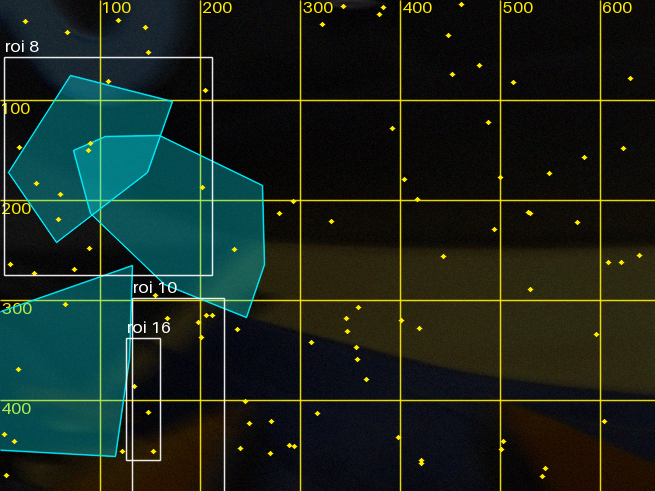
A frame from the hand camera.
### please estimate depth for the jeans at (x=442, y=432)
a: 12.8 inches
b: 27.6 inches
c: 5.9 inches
a

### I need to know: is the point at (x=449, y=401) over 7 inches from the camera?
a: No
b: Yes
b

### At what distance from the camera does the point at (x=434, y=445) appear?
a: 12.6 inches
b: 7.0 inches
a

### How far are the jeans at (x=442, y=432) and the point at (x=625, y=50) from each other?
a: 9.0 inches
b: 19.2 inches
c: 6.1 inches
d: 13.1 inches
d

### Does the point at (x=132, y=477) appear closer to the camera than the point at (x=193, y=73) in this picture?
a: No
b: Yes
b

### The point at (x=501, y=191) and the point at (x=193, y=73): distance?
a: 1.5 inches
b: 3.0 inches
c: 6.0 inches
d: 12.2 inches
d

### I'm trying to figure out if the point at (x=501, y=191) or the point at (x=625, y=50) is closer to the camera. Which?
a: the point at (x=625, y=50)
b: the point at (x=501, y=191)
a

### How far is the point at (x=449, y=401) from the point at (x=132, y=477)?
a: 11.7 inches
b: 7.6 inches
a

